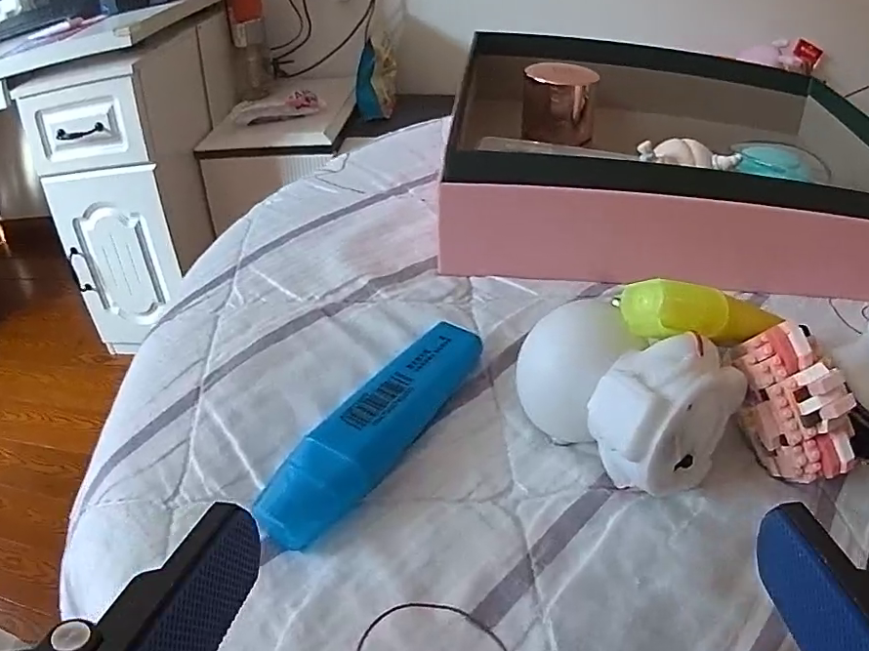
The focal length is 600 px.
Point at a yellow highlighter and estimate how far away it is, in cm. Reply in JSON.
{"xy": [655, 305], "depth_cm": 17.6}
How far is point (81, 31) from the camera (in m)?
0.803
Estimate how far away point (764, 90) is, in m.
0.431
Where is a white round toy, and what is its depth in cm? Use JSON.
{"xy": [563, 358], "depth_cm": 18.3}
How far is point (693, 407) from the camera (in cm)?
16.4
